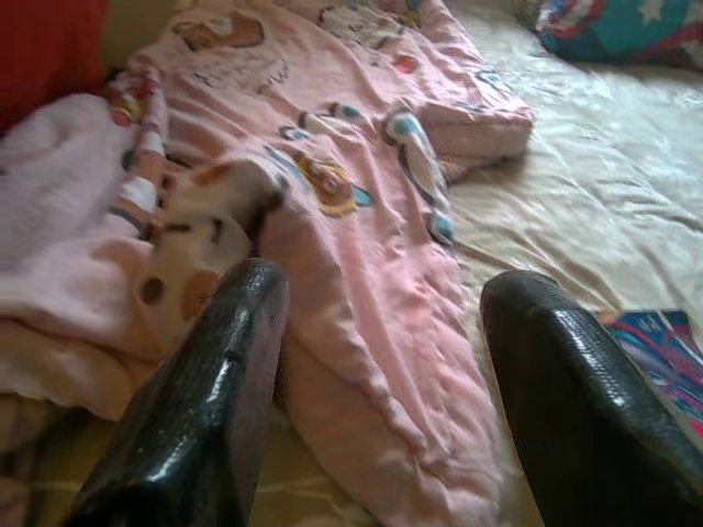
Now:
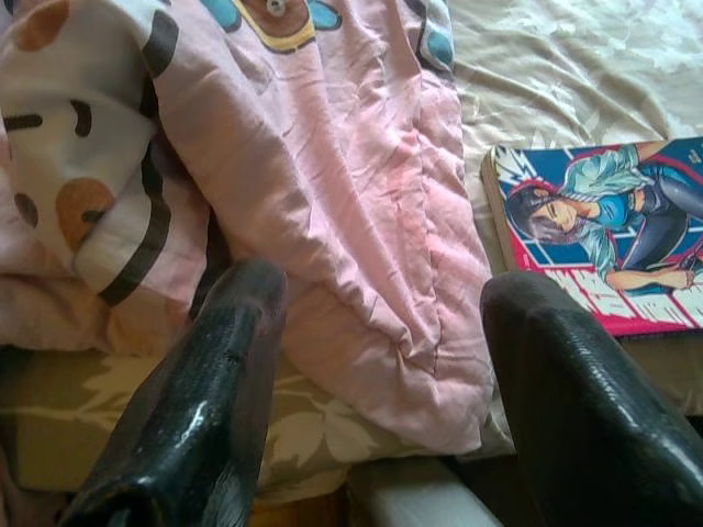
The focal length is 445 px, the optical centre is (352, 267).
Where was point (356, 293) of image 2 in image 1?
[385, 396]
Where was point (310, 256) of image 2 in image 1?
[352, 358]
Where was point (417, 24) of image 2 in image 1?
[429, 210]
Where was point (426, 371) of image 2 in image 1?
[439, 479]
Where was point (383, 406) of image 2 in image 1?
[400, 512]
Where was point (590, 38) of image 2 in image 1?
[554, 236]
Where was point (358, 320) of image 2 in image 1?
[383, 421]
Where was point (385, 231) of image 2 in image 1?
[403, 356]
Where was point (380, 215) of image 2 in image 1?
[399, 344]
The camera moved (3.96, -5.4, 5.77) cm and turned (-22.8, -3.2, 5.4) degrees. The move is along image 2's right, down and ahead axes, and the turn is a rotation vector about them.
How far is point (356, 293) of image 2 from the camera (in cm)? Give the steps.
Same point in image 1: (385, 396)
Lens distortion: small
With the camera's turn undone = (385, 396) rotated by (22.8, 3.2, -5.4) degrees = (412, 211)
Disparity in y = 211 − 293 = -82 px
Pixels from centre = 211 − 267 = -56 px
Depth = (focal length × move down − pixels from centre × move ahead) ÷ disparity = (445 × (-5.4) − (-56) × 5.77) ÷ (-82) = (-2403 − (-323.12)) ÷ (-82) = -2079.88 ÷ (-82) = 25.4 cm
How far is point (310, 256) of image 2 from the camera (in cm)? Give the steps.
Same point in image 1: (352, 358)
Lens distortion: small
With the camera's turn undone = (352, 358) rotated by (22.8, 3.2, -5.4) degrees = (377, 177)
Disparity in y = 177 − 256 = -79 px
Pixels from centre = 177 − 267 = -90 px
Depth = (focal length × move down − pixels from centre × move ahead) ÷ disparity = (445 × (-5.4) − (-90) × 5.77) ÷ (-79) = (-2403 − (-519.3)) ÷ (-79) = -1883.7 ÷ (-79) = 23.8 cm
